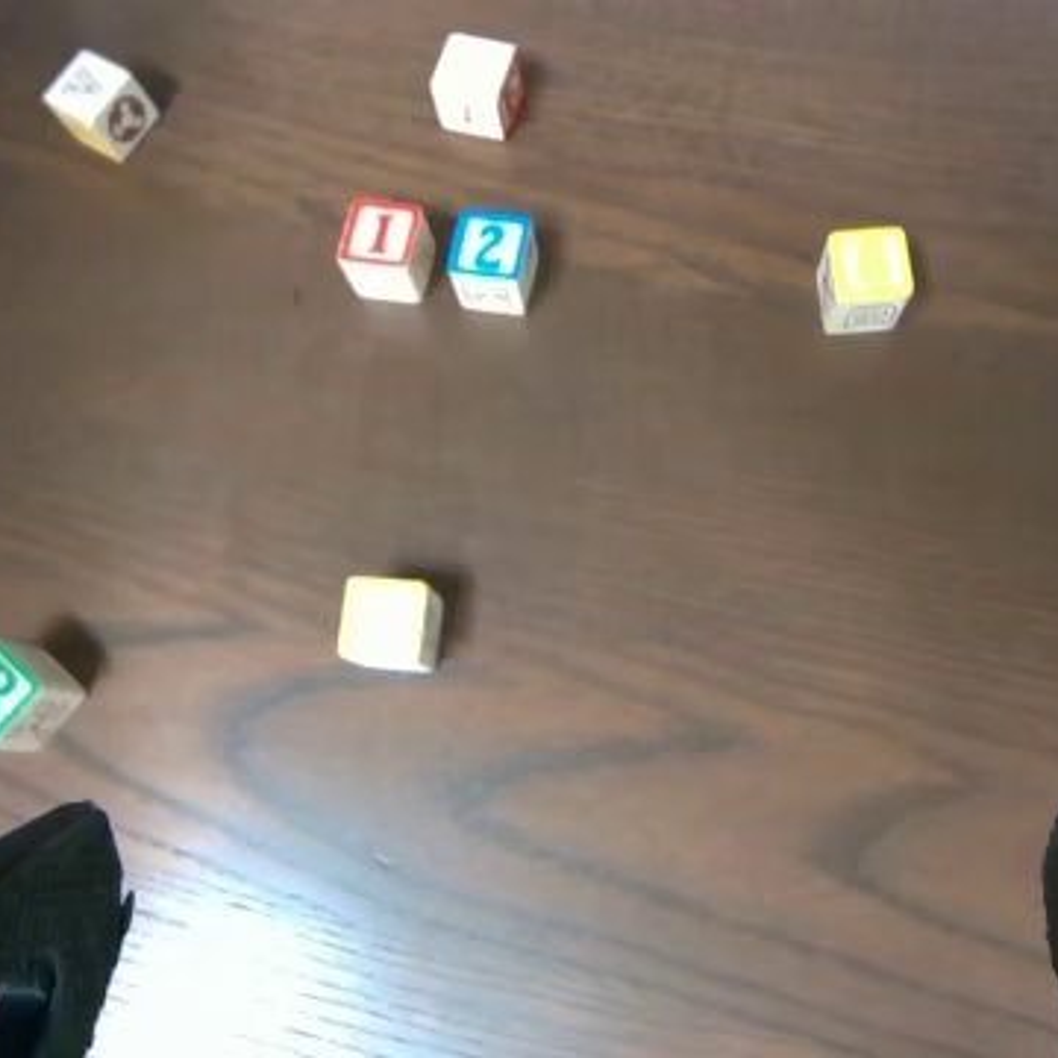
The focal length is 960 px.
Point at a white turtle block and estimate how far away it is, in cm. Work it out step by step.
Position in the image: (95, 98)
Edges: (75, 137), (129, 74)
Apparent size = √((129 - 75)² + (137 - 74)²) = 83 px
Real size ≈ 3.7 cm
Depth = focal length × real size / apparent size = 960 × 3.7 / 83 = 42.8 cm
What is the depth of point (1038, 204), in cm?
40.6
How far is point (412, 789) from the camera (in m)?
0.360
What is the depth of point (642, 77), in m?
0.438
